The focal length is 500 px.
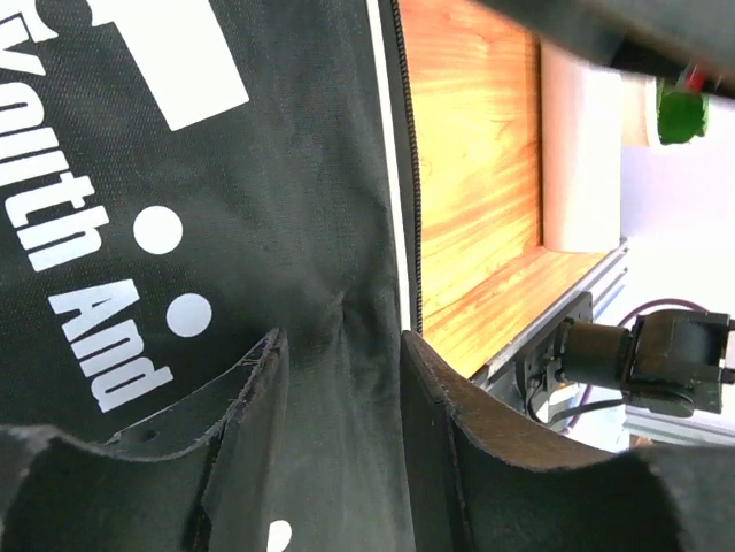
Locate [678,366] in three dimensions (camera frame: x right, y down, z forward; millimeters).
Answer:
(264, 77, 428)

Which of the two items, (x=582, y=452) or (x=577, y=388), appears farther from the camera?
(x=577, y=388)

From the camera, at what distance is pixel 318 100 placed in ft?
0.509

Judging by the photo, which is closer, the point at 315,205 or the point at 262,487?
the point at 262,487

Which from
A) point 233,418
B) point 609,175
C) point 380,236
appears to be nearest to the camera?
point 233,418

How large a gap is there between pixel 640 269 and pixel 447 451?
78.7 cm

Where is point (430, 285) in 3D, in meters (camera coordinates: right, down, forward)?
(0.042, 0.007, 0.338)

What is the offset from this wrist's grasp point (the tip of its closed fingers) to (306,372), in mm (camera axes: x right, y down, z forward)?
(-13, 13, 15)

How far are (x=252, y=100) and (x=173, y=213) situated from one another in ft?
0.130

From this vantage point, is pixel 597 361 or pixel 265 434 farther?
pixel 597 361

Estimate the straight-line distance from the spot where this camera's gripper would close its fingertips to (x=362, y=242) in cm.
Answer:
4.4

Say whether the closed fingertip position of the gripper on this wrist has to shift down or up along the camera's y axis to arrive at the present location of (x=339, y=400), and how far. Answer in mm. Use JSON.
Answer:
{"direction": "down", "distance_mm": 26}

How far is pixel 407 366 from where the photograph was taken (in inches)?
4.90

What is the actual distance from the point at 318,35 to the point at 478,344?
0.982ft

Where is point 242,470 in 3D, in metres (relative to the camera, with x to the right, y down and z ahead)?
(-0.021, 0.032, 0.080)

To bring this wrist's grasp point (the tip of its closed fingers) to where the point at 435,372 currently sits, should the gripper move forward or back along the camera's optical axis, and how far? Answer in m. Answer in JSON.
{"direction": "back", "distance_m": 0.040}

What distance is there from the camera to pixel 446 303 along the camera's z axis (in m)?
0.357

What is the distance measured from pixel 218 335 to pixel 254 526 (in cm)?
5.9

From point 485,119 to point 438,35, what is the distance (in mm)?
81

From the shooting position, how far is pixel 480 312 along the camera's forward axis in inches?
15.80

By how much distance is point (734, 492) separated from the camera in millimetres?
33

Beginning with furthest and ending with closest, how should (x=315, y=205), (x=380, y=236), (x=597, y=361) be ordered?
(x=597, y=361), (x=380, y=236), (x=315, y=205)

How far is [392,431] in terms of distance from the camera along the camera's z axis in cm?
20.1

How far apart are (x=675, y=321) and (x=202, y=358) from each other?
1.469ft

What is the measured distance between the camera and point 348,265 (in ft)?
0.576

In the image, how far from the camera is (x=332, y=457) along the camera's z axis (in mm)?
175

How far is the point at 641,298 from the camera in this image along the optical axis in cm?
76.9
